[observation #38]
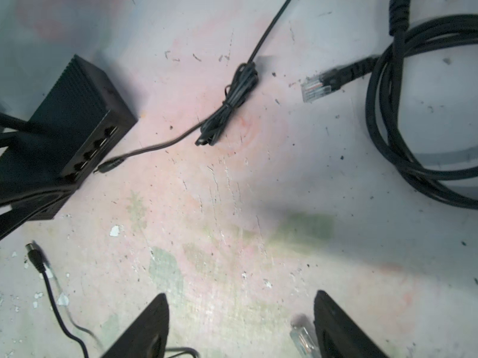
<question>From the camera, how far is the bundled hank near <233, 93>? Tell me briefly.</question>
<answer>Somewhere near 0.144 m.</answer>
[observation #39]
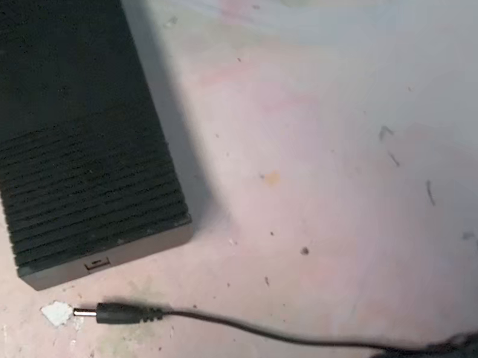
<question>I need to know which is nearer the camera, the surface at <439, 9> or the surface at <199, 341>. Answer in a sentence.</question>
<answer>The nearer one is the surface at <199, 341>.</answer>
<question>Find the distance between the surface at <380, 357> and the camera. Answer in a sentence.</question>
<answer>That's 0.170 m.</answer>
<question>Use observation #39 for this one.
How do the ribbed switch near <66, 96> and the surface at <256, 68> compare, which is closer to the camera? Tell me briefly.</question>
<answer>The ribbed switch near <66, 96>.</answer>
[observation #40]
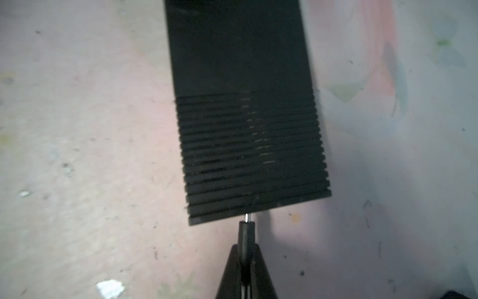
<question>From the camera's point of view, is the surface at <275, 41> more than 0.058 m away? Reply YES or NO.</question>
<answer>YES</answer>
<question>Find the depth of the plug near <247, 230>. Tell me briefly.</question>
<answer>0.082 m, roughly.</answer>
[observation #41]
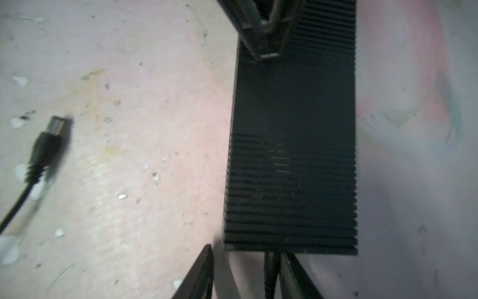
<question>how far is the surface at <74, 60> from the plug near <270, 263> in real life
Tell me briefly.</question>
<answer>~0.158 m</answer>
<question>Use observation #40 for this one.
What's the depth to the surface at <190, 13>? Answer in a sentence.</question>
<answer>That's 0.097 m.</answer>
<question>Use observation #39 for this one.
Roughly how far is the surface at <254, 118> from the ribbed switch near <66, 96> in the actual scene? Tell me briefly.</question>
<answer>About 0.084 m apart.</answer>
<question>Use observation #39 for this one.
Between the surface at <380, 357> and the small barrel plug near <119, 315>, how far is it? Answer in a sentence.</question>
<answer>The distance is about 0.103 m.</answer>
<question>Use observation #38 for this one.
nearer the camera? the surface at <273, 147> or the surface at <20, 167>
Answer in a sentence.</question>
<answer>That's the surface at <273, 147>.</answer>
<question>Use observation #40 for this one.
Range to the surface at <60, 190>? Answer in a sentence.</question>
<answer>The camera is 0.085 m from the surface at <60, 190>.</answer>
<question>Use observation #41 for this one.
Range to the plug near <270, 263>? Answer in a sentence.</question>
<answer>Its depth is about 0.085 m.</answer>
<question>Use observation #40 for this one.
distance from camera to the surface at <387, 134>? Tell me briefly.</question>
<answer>0.125 m, roughly.</answer>
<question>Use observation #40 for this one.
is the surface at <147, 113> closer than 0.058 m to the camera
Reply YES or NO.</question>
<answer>NO</answer>
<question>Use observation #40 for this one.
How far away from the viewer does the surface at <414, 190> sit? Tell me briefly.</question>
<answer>0.127 m or so.</answer>
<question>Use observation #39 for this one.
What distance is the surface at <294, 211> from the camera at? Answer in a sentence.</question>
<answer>It's about 0.188 m away.</answer>
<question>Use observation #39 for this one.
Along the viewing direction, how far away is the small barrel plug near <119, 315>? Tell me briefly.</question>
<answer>Looks like 0.151 m.</answer>
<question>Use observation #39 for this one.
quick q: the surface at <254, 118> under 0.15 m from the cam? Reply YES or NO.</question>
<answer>NO</answer>
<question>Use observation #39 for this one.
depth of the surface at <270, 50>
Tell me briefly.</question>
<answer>Roughly 0.214 m from the viewpoint.</answer>
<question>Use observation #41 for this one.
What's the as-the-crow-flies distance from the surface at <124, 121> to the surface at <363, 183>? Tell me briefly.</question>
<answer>About 0.159 m.</answer>
